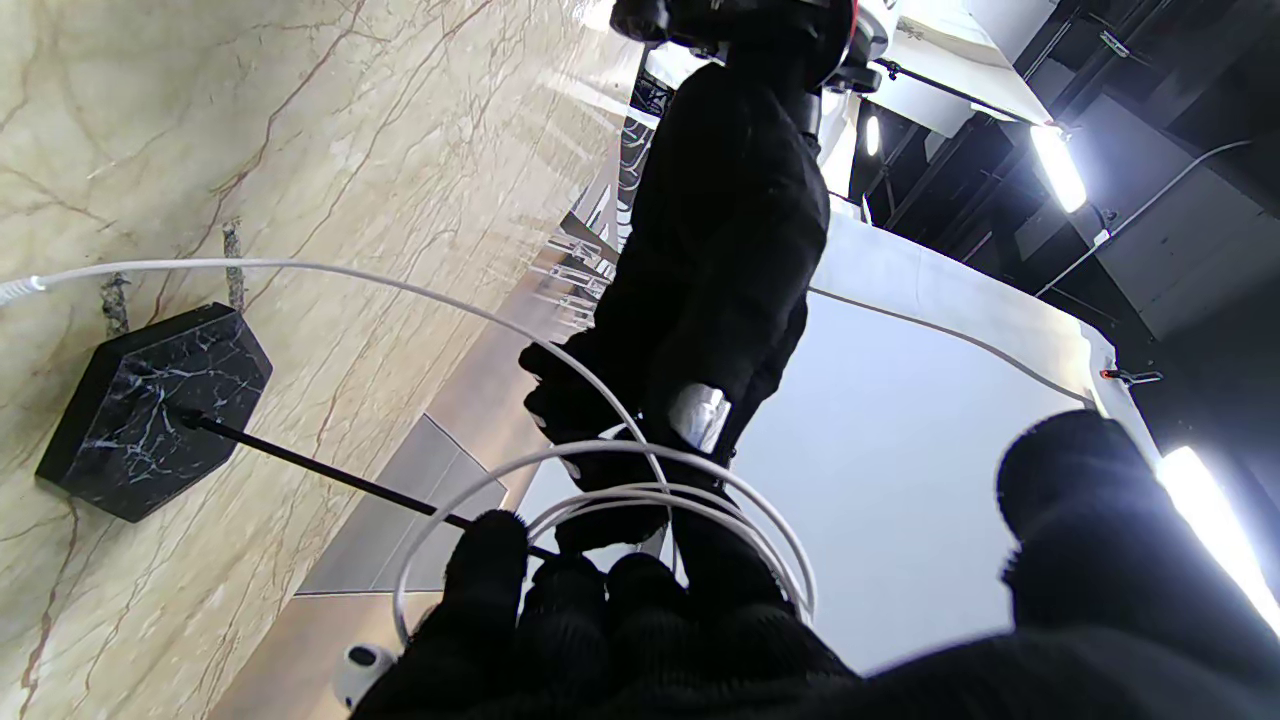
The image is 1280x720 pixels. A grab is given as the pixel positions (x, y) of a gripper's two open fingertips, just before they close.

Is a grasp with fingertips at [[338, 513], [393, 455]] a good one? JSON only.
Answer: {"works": true}

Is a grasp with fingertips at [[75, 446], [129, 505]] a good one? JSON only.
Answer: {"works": false, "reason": "finger_hits_object"}

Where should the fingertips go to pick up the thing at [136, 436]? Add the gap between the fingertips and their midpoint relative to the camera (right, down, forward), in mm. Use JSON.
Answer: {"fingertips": [[344, 511], [377, 454]], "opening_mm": 26, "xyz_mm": [-120, 53, 235]}

